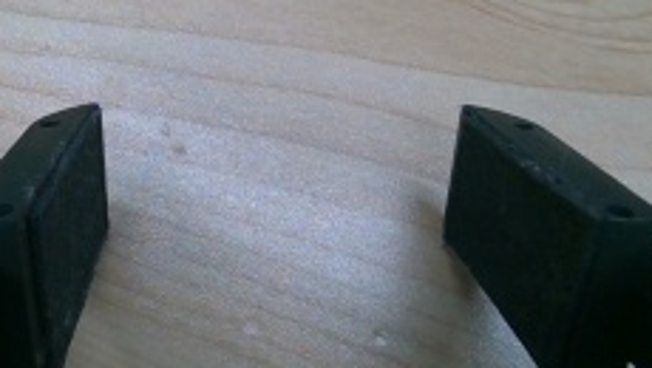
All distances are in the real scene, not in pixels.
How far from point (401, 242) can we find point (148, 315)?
0.047 m

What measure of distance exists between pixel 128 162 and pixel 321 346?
0.048m

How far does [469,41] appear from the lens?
0.440 feet

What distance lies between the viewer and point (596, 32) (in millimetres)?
139

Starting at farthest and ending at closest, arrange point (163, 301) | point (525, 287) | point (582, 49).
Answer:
point (582, 49)
point (163, 301)
point (525, 287)

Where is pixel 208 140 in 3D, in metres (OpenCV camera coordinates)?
(-0.023, -0.009, 0.118)

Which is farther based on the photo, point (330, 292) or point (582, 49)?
point (582, 49)

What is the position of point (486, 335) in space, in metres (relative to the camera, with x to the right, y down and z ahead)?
(0.026, 0.025, 0.112)

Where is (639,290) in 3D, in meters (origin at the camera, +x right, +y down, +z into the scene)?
(0.034, 0.011, 0.075)

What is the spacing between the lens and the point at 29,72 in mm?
117

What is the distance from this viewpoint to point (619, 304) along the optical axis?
2.96 inches

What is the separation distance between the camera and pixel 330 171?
4.68 inches

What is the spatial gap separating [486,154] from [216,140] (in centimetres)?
5.2

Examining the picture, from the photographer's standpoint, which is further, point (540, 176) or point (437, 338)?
point (437, 338)

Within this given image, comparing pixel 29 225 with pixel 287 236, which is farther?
pixel 287 236

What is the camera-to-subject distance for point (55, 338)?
0.068m

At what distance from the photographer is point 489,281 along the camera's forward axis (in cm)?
9.1

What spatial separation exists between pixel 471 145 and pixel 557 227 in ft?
0.065

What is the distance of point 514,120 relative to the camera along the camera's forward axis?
0.094m

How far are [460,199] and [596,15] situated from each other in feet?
0.227

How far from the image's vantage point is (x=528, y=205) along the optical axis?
0.082 metres

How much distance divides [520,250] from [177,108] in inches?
2.69

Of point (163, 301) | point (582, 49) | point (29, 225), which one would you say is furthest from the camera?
point (582, 49)
